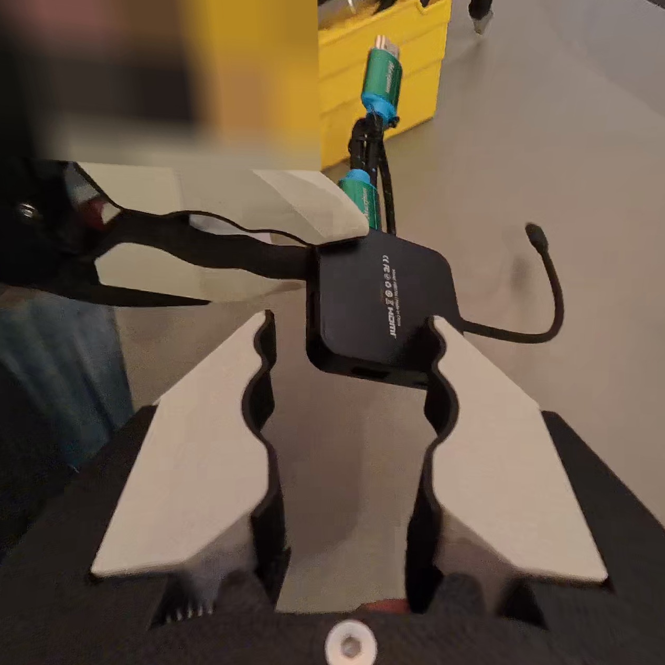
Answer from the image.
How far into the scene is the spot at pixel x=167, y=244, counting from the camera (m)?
~0.149 m
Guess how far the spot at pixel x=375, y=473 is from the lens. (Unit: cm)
~24.5 cm
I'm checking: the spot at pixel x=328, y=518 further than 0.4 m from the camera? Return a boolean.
false
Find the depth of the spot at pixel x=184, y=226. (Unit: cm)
~15.7 cm
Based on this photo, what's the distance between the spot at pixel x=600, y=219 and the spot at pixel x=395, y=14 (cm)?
~20.4 cm
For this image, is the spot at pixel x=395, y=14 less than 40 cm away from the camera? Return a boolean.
true
